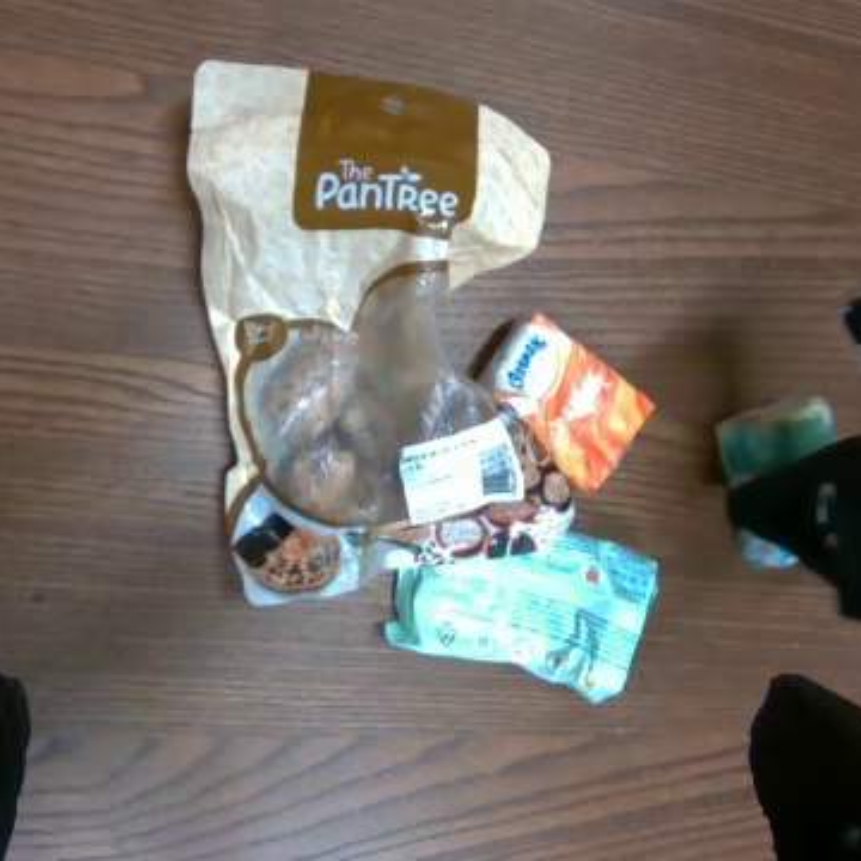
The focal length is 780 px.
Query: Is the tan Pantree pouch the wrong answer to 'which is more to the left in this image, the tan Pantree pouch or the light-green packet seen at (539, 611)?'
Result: no
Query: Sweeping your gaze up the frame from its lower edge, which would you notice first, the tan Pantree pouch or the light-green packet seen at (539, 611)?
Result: the light-green packet
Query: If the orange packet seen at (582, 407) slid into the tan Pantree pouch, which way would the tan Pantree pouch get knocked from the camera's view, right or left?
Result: left
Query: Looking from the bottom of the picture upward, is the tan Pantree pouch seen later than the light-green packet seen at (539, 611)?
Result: yes
